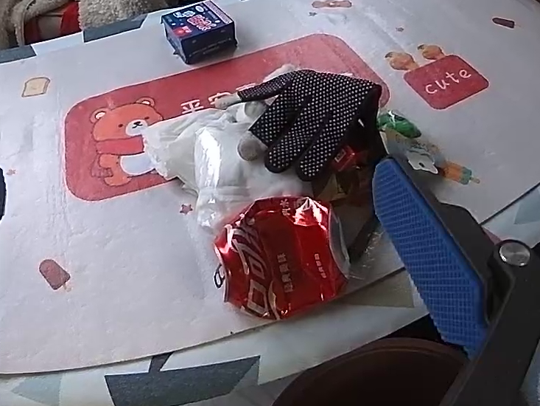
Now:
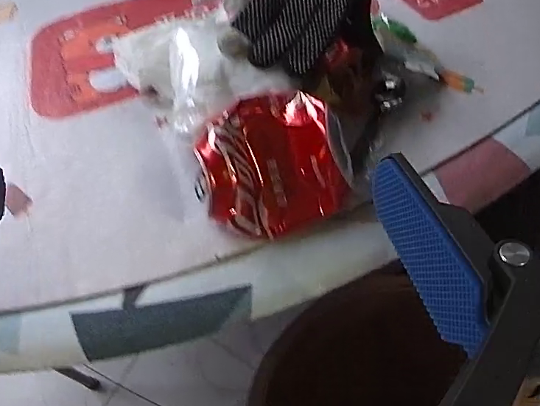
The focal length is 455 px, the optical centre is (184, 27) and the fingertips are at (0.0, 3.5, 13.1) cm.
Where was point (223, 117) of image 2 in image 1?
[240, 218]
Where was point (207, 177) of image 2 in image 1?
[224, 270]
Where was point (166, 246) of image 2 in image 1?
[189, 322]
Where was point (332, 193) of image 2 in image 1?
[332, 283]
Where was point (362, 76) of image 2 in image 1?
[367, 173]
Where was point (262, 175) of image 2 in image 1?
[273, 267]
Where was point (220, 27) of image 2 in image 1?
[241, 130]
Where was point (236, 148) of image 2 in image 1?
[251, 245]
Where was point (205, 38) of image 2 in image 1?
[226, 140]
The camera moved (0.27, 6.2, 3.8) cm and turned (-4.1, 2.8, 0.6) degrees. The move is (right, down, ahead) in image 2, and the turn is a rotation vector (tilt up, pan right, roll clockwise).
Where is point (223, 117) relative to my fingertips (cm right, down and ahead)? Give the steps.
Same point in image 1: (240, 218)
Lens distortion: too large to triangulate
Estimated depth ≈ 29.9 cm
Right of the camera = (x − centre x) × depth / focal length = (223 − 184) × 29.9 / 455 = 2.6 cm
Down from the camera = (y − centre y) × depth / focal length = (117 − 27) × 29.9 / 455 = 5.9 cm
Offset = (right, down, depth) − fingertips = (2.6, 5.9, 29.9) − (0.0, 3.5, 13.1) = (2.6, 2.4, 16.8) cm
Would closing now pinch that exact spot? no
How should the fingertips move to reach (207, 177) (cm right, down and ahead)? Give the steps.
Same point in image 1: (224, 270)
Lens distortion: too large to triangulate
Estimated depth ≈ 26.6 cm
Right of the camera ≈ 1.4 cm
Down from the camera ≈ 9.1 cm
Offset = (right, down, depth) − fingertips = (1.4, 9.1, 26.6) − (0.0, 3.5, 13.1) = (1.4, 5.6, 13.5) cm
Would closing now pinch that exact spot? no
